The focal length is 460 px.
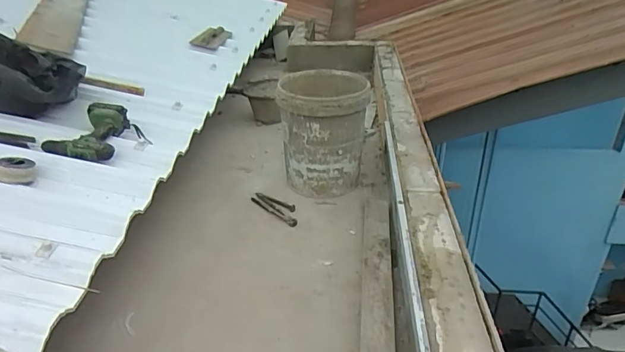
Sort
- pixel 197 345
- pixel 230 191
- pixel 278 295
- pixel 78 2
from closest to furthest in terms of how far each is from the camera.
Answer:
pixel 197 345 → pixel 278 295 → pixel 230 191 → pixel 78 2

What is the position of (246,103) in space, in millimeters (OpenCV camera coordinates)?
(-296, -328, 2050)

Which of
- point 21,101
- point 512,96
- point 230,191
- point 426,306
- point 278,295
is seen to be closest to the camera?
point 426,306

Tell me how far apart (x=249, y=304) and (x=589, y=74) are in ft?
7.616

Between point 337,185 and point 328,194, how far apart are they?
0.043 m

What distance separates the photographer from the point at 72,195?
1124mm

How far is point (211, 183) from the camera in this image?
1.699 m

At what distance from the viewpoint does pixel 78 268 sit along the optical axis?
0.917 meters

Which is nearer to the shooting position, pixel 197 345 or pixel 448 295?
pixel 448 295

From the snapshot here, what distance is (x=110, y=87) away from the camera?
5.089 ft

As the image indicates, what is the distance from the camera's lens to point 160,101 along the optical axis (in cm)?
159.3

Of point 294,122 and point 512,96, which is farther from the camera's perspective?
point 512,96

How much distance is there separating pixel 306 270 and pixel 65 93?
0.882 meters

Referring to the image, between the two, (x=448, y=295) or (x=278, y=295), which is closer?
(x=448, y=295)

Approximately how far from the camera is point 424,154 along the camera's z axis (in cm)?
144.4

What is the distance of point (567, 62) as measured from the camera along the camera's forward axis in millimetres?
2504

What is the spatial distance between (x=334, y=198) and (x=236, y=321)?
561 mm

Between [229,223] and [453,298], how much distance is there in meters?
0.806

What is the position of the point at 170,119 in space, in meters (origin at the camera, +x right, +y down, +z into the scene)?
(-0.472, -0.186, 1.509)

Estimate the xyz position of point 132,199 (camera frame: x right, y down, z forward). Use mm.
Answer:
(-451, 59, 1142)

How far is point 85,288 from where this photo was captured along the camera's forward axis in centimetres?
89.7

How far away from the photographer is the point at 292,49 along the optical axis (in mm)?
2610

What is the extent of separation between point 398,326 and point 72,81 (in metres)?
1.153
